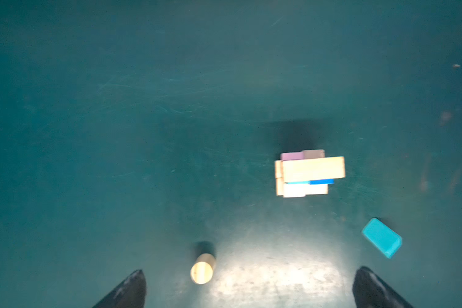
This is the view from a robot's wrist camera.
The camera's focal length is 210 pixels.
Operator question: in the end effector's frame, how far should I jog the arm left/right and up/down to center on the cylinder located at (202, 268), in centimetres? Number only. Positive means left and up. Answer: (6.6, -17.6)
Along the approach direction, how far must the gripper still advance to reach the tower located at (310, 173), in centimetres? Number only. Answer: 15.4
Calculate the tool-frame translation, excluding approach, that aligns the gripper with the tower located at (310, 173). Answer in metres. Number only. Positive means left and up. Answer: (-0.075, -0.041)
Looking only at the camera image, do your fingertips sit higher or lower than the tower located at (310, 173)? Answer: lower
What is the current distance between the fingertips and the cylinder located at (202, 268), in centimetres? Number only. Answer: 23.3
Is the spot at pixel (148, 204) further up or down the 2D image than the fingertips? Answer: up
